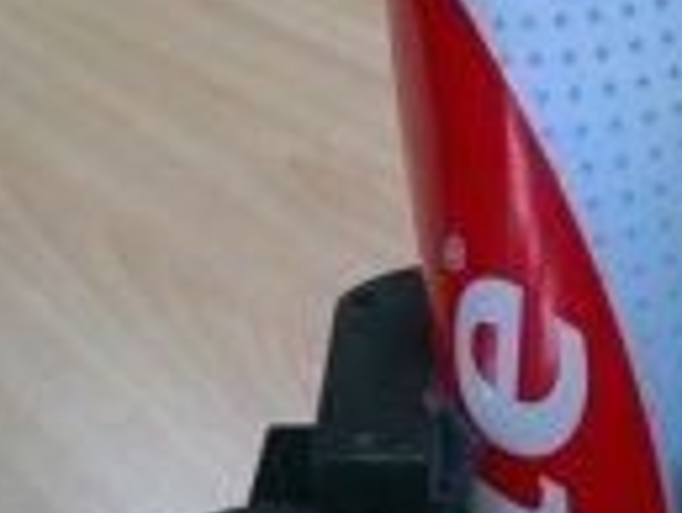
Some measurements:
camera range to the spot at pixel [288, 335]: 32cm
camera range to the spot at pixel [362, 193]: 35cm
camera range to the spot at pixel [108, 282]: 34cm
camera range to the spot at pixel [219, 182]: 36cm
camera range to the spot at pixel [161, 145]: 38cm
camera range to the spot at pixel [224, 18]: 41cm
